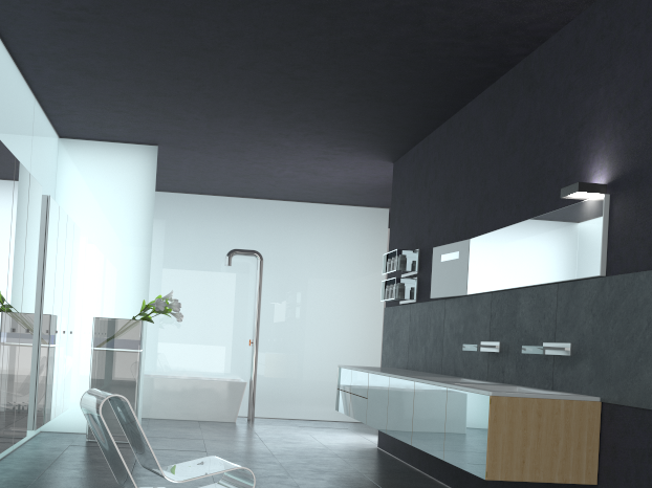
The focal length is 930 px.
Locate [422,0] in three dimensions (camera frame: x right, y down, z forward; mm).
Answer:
(678, -1709, 6782)

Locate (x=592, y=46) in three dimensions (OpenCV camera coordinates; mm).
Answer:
(1829, -1348, 6645)

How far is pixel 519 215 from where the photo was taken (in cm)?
775

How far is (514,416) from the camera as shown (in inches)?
231

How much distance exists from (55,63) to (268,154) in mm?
4120

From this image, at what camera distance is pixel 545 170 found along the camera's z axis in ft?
23.9

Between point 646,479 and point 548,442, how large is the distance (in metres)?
0.70

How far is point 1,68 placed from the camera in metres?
8.14

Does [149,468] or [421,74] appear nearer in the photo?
[149,468]

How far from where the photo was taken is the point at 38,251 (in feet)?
26.6

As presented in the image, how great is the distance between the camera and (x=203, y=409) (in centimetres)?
1446

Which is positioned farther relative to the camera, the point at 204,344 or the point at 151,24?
the point at 204,344

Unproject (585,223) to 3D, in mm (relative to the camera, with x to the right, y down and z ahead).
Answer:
(1742, -130, 6390)

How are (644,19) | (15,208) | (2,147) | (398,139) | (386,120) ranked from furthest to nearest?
1. (398,139)
2. (386,120)
3. (15,208)
4. (2,147)
5. (644,19)

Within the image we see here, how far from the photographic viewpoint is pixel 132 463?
30.3 feet

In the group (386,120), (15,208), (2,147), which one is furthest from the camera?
(386,120)

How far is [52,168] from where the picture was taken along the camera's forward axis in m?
11.5

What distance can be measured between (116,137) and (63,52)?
11.4 ft

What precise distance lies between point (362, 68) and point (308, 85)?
78 centimetres

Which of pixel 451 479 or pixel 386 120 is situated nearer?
pixel 451 479

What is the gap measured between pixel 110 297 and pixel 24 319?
4274 mm

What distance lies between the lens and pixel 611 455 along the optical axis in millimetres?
5773

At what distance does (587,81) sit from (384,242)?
387 inches
